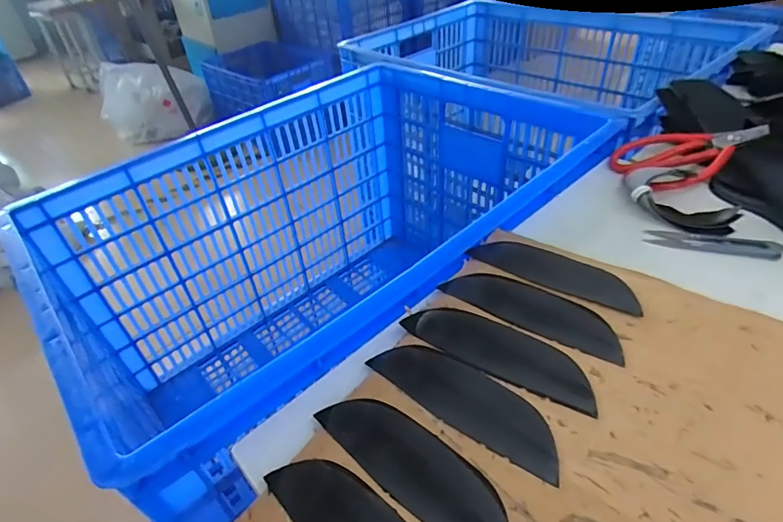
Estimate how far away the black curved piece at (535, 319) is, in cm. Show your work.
Endpoints: (441, 284), (624, 355)
True size ≈ 16.0 cm
Apparent size = sqrt((624 - 441)^2 + (355 - 284)^2) = 196 px
Focal length ≈ 450 px
Distance = focal length * true size / apparent size = 450 * 16.0 / 196 = 36.7 cm
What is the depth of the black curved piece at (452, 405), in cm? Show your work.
Endpoints: (368, 360), (559, 474)
True size ≈ 15.8 cm
Apparent size = sqrt((559 - 368)^2 + (474 - 360)^2) = 222 px
Distance = focal length * true size / apparent size = 450 * 15.8 / 222 = 32.0 cm
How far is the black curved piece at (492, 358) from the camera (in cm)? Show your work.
Endpoints: (401, 320), (596, 404)
True size ≈ 16.3 cm
Apparent size = sqrt((596 - 401)^2 + (404 - 320)^2) = 212 px
Distance = focal length * true size / apparent size = 450 * 16.3 / 212 = 34.6 cm
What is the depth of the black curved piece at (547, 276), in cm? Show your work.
Endpoints: (468, 249), (641, 308)
True size ≈ 16.2 cm
Apparent size = sqrt((641 - 468)^2 + (308 - 249)^2) = 183 px
Distance = focal length * true size / apparent size = 450 * 16.2 / 183 = 39.8 cm
